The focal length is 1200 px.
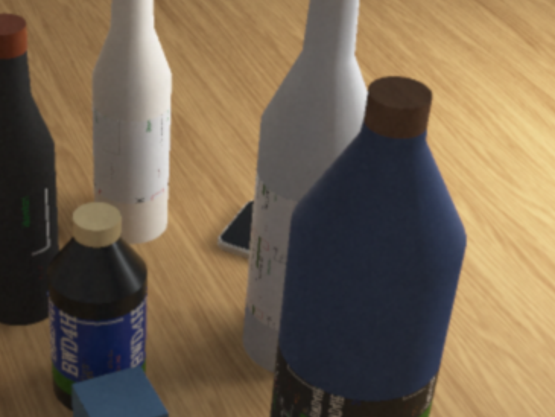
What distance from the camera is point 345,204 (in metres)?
0.577

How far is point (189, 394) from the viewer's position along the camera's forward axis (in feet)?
2.723

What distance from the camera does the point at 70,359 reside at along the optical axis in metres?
0.780

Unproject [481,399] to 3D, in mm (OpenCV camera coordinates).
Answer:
(142, 133, 852)

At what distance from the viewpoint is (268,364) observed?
0.854 m

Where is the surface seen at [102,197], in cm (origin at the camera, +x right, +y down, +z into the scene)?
(-13.8, -0.9, 94.6)

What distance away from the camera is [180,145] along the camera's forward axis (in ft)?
3.566

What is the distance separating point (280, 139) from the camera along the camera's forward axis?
75.2 cm

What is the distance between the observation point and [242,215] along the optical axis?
3.258 feet

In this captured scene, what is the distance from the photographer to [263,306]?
829 millimetres

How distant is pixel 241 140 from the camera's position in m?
1.101

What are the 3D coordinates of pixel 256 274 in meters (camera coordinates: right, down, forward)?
(-0.015, 0.045, 0.824)
